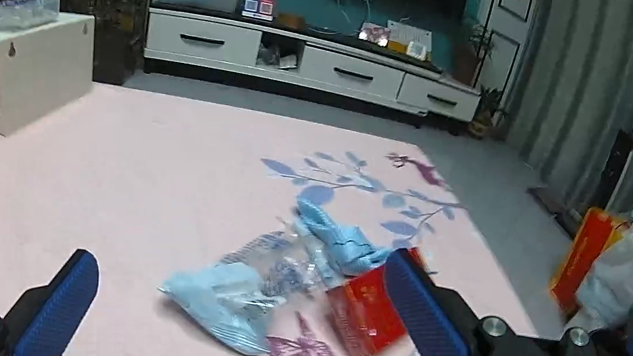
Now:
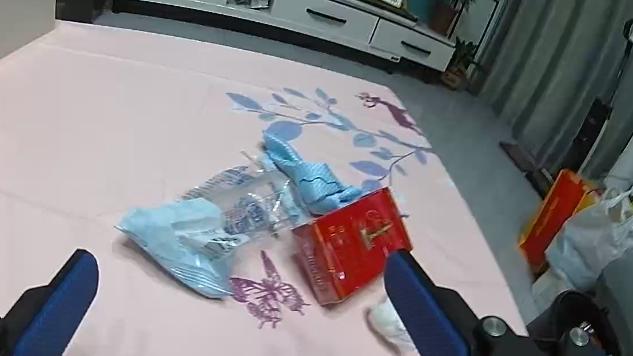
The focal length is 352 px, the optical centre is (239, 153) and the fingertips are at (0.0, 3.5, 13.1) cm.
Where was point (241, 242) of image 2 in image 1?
[277, 304]
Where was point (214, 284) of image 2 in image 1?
[252, 343]
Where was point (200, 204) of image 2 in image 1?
[239, 268]
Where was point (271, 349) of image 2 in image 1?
out of view
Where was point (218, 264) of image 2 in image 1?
[256, 324]
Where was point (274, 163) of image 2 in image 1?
[308, 227]
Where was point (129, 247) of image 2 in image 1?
[170, 307]
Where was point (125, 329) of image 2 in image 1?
out of view
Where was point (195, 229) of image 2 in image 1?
[234, 292]
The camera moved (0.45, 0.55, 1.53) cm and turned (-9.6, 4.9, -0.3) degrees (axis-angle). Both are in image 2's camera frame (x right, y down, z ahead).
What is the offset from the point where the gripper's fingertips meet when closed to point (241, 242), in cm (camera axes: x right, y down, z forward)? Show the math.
Match in image 1: (277, 304)
Lens distortion: small
Corrected for the turn = (277, 304) rotated by (9.6, -4.9, 0.3) degrees = (245, 238)
Disparity in x = 245 - 241 = 4 px, too small to triangulate
Estimated depth ≈ 20.1 cm
Right of the camera = (x - centre x) · depth / focal length = (241 - 239) · 20.1 / 352 = 0.1 cm
Down from the camera = (y - centre y) · depth / focal length = (242 - 153) · 20.1 / 352 = 5.1 cm
From the fingertips = (right, down, depth) - fingertips = (0.1, 5.1, 20.1) - (0.0, 3.5, 13.1) = (0.1, 1.6, 7.0) cm
Between the fingers? no
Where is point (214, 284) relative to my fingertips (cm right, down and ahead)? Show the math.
Match in image 1: (252, 343)
Lens distortion: too large to triangulate
Estimated depth ≈ 19.3 cm
Right of the camera ≈ -1.4 cm
Down from the camera ≈ 7.5 cm
From the fingertips = (right, down, depth) - fingertips = (-1.4, 7.5, 19.3) - (0.0, 3.5, 13.1) = (-1.4, 4.0, 6.2) cm
Between the fingers? no
